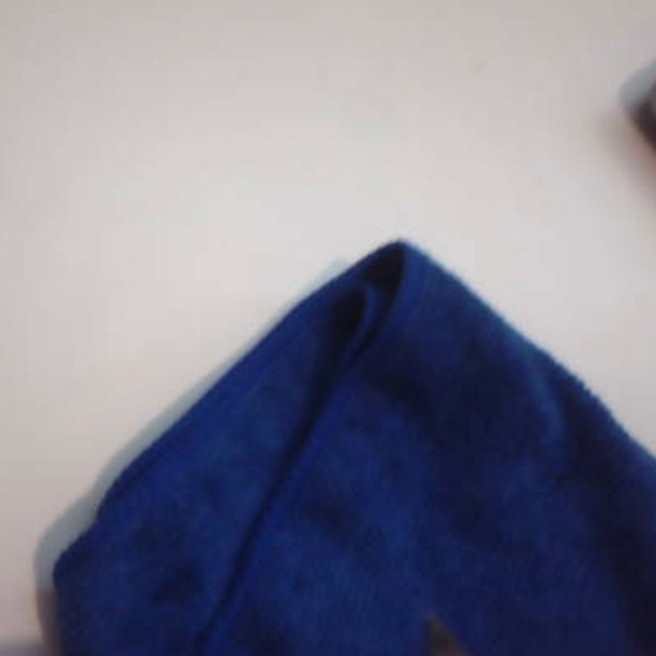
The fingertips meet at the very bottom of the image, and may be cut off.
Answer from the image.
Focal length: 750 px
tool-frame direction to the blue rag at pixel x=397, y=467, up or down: down
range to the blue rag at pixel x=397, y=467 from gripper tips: 0.096m
